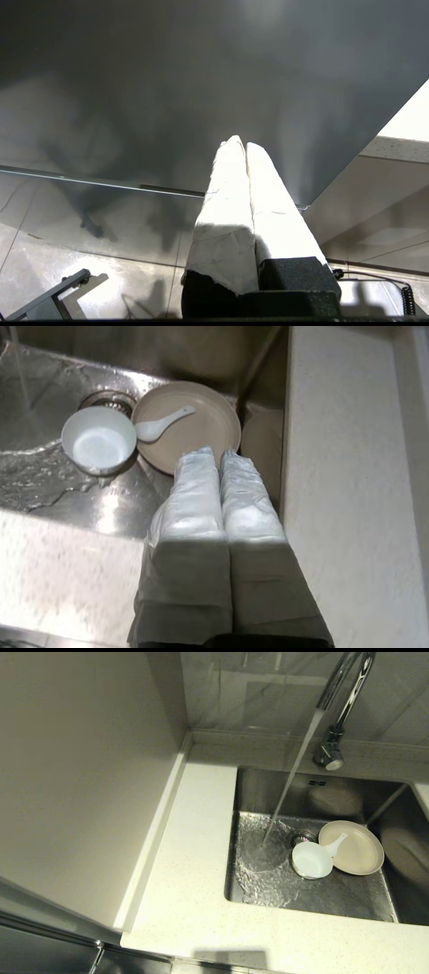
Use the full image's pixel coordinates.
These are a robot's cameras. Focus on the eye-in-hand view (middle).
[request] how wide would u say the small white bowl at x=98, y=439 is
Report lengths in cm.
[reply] Just about 12.3 cm.
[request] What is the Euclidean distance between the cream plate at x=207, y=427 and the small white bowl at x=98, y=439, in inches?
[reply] It's about 8.0 in.
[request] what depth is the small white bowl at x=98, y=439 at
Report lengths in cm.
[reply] Around 63.2 cm.
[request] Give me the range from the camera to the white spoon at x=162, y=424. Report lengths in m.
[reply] 0.664 m, roughly.
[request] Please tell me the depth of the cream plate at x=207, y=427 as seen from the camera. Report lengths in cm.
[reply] Maybe 67.9 cm.
